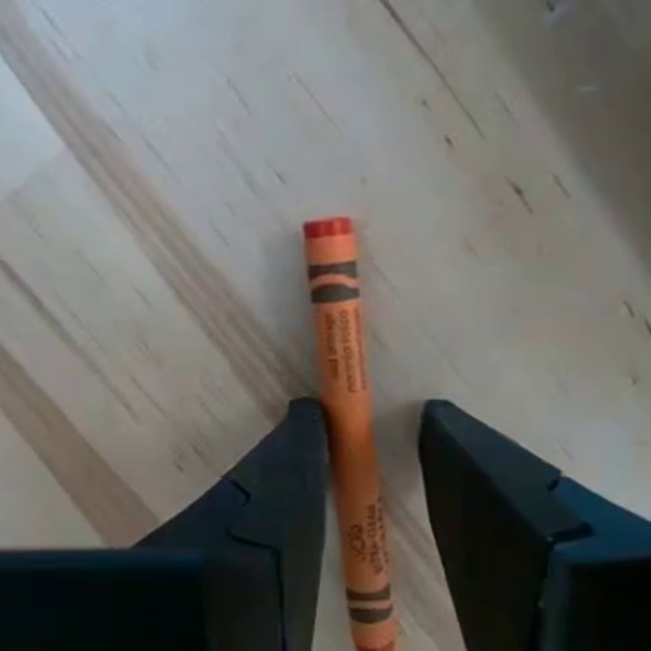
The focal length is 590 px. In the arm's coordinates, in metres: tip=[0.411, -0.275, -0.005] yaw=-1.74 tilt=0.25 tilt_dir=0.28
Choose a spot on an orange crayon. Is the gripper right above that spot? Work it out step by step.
Orange crayon: at (344, 425)
Where the gripper would land: (384, 424)
Error right in the picture ≈ -0.007 m
Error up in the picture ≈ 0.003 m
Picture right, in the arm's axes = (cos(yaw), sin(yaw)) = (cos(-1.74), sin(-1.74)) = (-0.168, -0.986)
Picture up, in the arm's axes = (-sin(yaw), cos(yaw)) = (0.986, -0.168)
Move = error right * picture right + error up * picture up = -0.007 * (-0.168, -0.986) + 0.003 * (0.986, -0.168) = (0.004, 0.006) m
New position = tip + move = (0.411, -0.275) + (0.004, 0.006) = (0.415, -0.269) m
Length of the move = sqrt(0.004^2 + 0.006^2) = 0.007 m
Lined up (within 0.02 m)? 0.007 < 0.02, so yes
